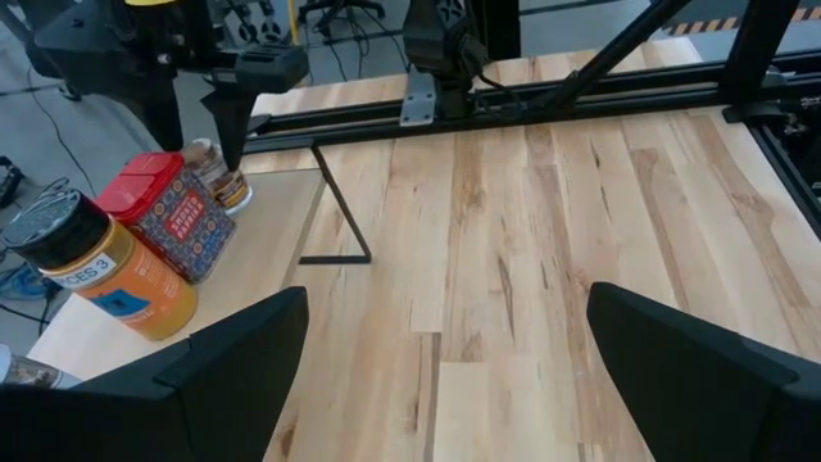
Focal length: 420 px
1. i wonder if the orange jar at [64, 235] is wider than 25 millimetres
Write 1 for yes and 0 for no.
1
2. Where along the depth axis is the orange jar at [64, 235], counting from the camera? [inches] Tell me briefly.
The orange jar at [64, 235] appears at a camera distance of 8.8 inches.
